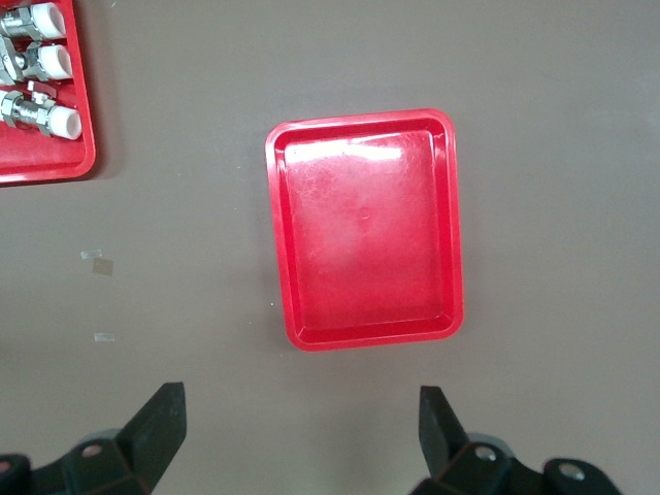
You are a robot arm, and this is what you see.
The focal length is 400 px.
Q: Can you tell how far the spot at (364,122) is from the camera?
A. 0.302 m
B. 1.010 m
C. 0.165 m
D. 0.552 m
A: D
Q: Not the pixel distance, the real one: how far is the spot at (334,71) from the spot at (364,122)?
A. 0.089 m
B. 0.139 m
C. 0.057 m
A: A
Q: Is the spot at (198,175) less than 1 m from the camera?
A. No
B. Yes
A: B
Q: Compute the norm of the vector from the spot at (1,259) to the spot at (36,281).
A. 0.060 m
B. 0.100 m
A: A
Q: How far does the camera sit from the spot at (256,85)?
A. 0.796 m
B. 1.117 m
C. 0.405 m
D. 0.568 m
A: D
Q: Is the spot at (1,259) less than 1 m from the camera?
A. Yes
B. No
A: A
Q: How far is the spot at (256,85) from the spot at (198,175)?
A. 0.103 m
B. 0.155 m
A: B
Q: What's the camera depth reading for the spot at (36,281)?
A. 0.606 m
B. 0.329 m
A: A
